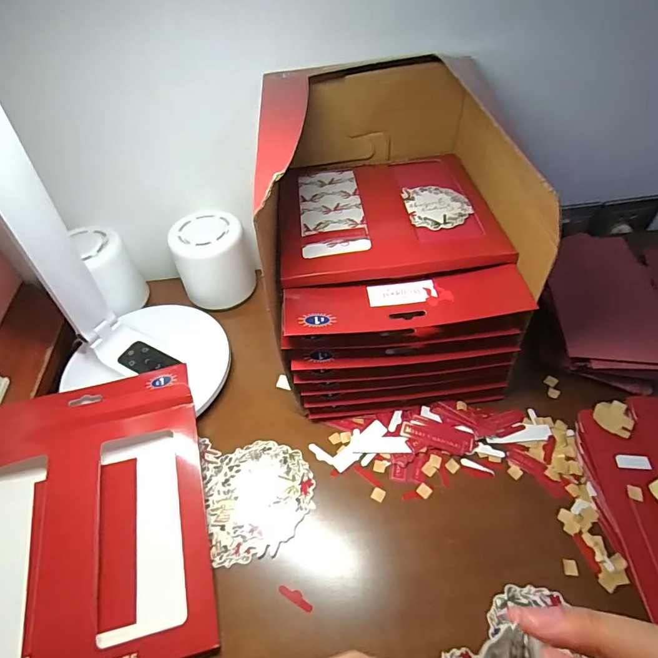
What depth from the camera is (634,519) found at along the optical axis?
1.041ft

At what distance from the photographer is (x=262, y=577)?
1.064 feet

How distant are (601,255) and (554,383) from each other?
0.153 meters

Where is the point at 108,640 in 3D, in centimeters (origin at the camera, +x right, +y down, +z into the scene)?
(-14.9, 21.1, 28.4)

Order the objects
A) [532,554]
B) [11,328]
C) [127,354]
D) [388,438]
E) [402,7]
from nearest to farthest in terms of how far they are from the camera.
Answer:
[532,554], [388,438], [127,354], [11,328], [402,7]

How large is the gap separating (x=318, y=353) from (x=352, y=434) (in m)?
0.096

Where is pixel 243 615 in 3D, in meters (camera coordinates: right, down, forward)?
(-0.063, 0.211, 0.310)

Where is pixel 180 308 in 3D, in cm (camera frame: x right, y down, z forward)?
(-17.0, -2.4, 48.2)

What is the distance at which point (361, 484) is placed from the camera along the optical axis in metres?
0.370

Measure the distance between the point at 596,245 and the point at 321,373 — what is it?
1.118 ft

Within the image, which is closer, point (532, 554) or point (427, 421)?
point (532, 554)

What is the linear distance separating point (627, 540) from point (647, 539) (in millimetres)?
16

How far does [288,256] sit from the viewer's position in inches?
14.00

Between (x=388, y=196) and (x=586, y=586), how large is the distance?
35.4 centimetres

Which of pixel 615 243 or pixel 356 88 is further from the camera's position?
pixel 615 243

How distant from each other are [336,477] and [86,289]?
0.950ft

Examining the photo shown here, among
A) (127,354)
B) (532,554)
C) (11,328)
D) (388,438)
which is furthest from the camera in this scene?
(11,328)

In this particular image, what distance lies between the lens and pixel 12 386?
0.433m

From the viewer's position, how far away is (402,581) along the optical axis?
323 mm

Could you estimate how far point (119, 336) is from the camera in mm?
438

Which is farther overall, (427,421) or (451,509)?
(427,421)

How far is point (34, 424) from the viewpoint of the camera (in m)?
0.398

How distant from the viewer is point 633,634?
146mm
